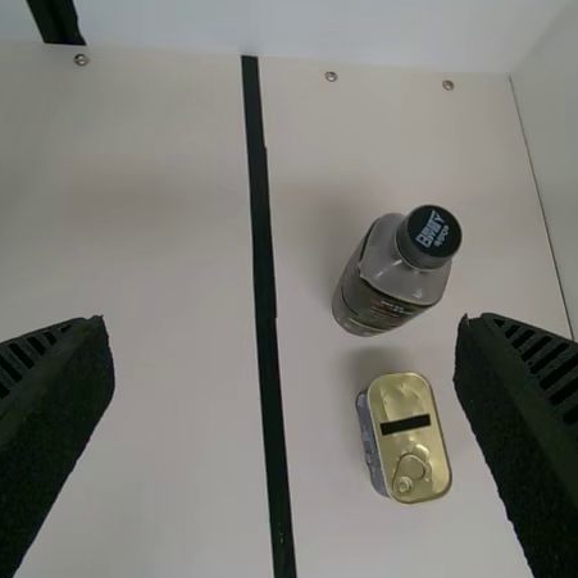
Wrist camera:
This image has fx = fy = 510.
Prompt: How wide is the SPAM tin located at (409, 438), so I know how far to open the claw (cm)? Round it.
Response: Close to 6 cm.

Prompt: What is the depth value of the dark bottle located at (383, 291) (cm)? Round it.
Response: It's about 36 cm away.

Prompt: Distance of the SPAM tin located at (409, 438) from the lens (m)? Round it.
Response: Estimated at 0.40 m.

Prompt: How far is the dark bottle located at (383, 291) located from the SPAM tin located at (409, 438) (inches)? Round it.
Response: They're about 5 in apart.

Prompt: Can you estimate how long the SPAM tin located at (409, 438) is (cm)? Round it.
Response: Around 10 cm long.

